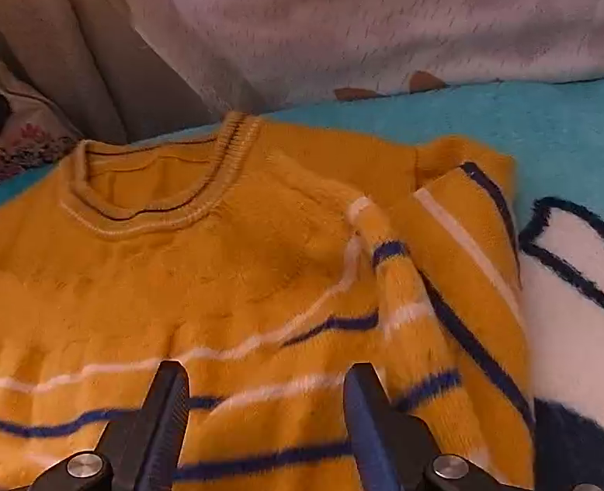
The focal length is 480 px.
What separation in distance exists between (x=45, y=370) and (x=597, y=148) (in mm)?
277

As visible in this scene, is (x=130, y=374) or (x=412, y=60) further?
(x=412, y=60)

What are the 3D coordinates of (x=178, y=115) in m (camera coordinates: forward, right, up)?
(0.349, -0.094, 0.101)

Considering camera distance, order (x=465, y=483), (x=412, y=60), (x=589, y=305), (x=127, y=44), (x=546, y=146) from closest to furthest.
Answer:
(x=465, y=483) < (x=589, y=305) < (x=546, y=146) < (x=412, y=60) < (x=127, y=44)

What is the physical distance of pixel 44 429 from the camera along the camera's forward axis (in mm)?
163

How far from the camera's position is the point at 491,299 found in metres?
0.140

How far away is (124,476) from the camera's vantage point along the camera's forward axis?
7.3cm

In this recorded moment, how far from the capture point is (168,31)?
0.792 feet

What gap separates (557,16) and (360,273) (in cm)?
16.3

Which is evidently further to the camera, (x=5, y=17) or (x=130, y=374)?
(x=5, y=17)

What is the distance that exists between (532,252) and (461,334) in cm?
6.8

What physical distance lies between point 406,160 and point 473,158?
3.2cm

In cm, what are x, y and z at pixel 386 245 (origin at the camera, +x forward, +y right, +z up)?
(14.8, 2.6, 0.0)

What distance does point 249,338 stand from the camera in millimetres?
168

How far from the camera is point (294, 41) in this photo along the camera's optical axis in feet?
0.761

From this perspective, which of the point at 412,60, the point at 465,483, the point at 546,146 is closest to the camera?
the point at 465,483

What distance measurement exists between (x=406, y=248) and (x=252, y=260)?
0.071m

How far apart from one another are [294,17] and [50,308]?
0.616 feet

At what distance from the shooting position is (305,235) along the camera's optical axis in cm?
18.1

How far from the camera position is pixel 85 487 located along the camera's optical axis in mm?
68

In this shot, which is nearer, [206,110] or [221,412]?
[221,412]

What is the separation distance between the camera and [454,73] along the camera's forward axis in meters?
0.233

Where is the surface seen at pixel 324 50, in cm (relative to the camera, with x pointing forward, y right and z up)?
(23.4, 1.3, 10.1)
